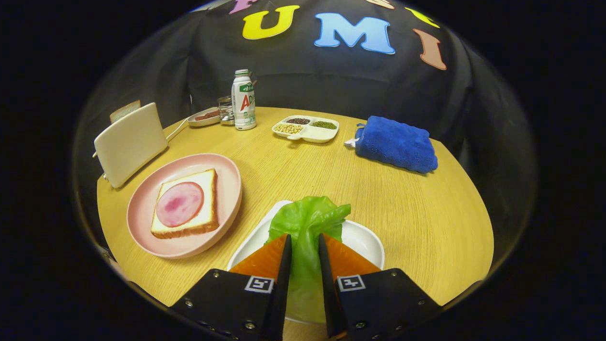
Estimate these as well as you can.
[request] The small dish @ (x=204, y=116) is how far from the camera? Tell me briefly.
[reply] 52.3 centimetres from the camera.
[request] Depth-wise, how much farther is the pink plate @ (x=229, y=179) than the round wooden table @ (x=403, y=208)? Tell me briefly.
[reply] 3.5 centimetres behind.
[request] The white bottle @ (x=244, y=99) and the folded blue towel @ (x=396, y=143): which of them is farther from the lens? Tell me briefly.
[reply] The white bottle sits farther back.
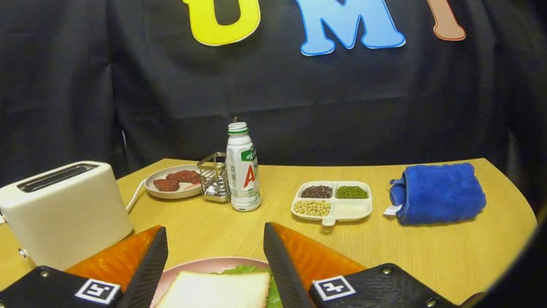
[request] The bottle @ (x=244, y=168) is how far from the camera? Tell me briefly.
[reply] 46.8 centimetres from the camera.
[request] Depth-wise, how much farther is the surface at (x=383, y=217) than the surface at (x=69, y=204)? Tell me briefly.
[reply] 17.4 centimetres behind.
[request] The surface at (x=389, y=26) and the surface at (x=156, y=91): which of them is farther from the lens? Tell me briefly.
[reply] The surface at (x=156, y=91) sits farther back.
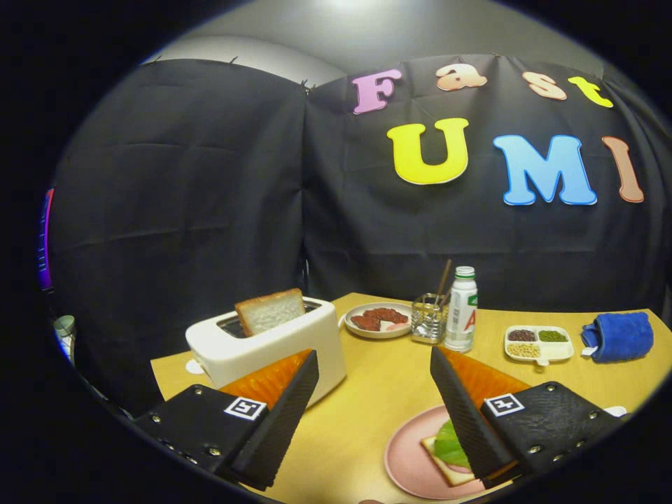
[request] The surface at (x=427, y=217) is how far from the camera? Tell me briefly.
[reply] 74.6 centimetres from the camera.
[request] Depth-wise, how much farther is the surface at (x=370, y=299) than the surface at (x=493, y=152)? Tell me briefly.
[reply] 26.6 centimetres behind.
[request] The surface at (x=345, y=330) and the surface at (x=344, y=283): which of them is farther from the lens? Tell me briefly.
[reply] The surface at (x=344, y=283) sits farther back.
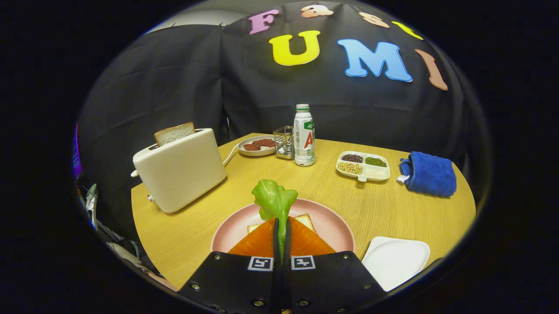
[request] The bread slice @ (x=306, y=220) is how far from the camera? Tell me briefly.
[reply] 20.4 centimetres from the camera.
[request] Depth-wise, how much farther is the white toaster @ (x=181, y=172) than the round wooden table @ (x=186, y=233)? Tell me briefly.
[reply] 5.3 centimetres behind.
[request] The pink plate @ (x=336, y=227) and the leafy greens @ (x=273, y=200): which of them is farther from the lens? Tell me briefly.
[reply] The pink plate sits farther back.
